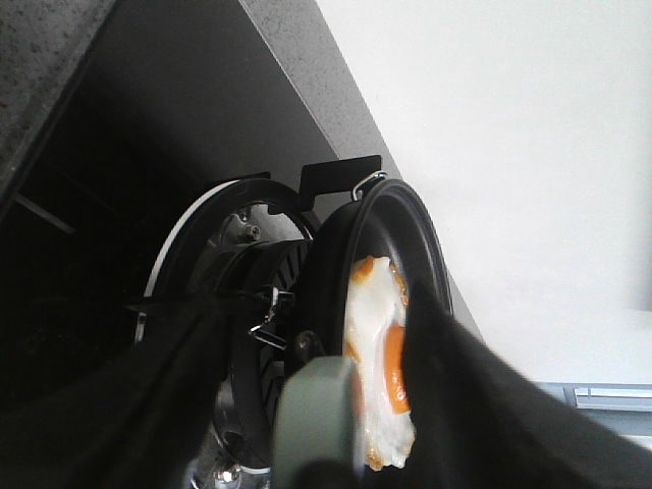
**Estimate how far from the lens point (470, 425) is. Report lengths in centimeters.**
8.4 cm.

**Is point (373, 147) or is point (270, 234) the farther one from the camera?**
Point (373, 147).

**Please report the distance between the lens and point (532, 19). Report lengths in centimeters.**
38.2 cm.

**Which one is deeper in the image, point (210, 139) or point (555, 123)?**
Point (555, 123).

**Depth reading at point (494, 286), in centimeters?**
77.9 cm.

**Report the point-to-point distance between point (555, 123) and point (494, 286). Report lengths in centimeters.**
36.9 cm.

